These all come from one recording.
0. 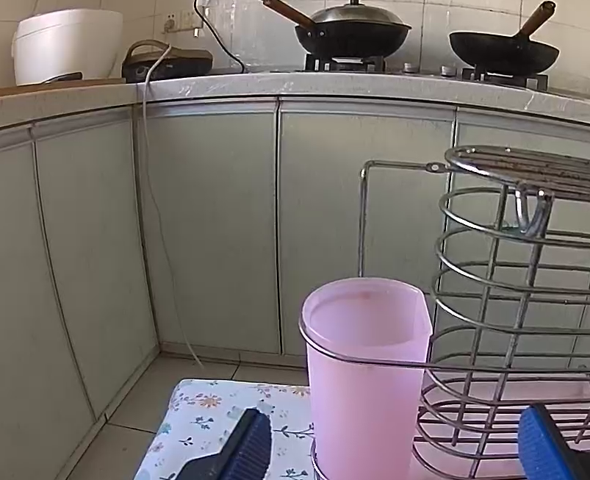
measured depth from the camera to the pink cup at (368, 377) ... 22.3 cm
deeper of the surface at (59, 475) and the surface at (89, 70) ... The surface at (89, 70)
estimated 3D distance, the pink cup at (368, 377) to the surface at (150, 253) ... 107.0 cm
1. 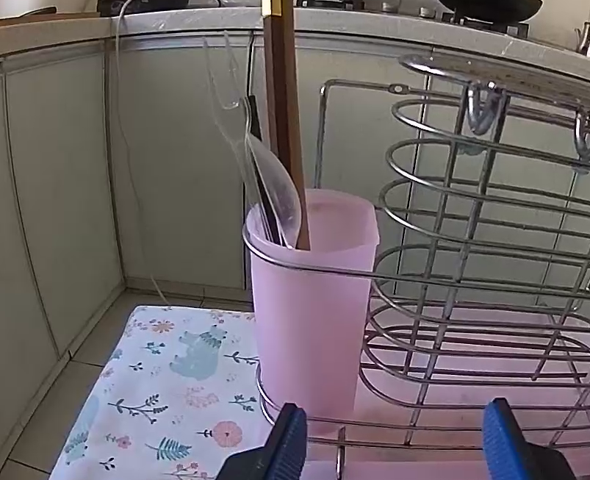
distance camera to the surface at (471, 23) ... 109.7 cm
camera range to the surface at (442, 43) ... 87.3 cm
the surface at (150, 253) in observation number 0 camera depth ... 120.0 cm
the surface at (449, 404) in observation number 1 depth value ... 26.0 cm
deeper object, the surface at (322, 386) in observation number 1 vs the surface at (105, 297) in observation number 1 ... The surface at (105, 297) in observation number 1
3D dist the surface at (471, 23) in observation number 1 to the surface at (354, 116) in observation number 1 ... 48.9 cm
